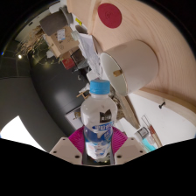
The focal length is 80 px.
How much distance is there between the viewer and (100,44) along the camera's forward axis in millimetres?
261

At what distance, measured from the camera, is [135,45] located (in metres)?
0.084

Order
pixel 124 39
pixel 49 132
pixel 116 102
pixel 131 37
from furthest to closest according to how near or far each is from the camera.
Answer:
1. pixel 49 132
2. pixel 116 102
3. pixel 124 39
4. pixel 131 37

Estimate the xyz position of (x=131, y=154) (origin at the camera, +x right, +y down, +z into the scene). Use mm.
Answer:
(37, 63, 60)

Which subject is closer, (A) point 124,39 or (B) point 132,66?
(B) point 132,66

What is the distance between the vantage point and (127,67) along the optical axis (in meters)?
0.083

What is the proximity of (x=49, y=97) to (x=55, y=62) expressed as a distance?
1.243 meters

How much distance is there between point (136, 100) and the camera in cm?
25.8

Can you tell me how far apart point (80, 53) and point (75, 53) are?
13.3cm

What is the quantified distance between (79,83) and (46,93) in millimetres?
1273

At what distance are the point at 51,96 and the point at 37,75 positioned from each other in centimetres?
108.2

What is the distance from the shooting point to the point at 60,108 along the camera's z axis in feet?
7.849

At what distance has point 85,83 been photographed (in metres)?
2.337

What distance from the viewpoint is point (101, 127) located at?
97 mm

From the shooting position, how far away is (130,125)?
0.552m

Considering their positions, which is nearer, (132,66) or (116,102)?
(132,66)

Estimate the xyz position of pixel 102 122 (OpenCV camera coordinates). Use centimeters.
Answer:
(0.4, 3.1, 9.4)
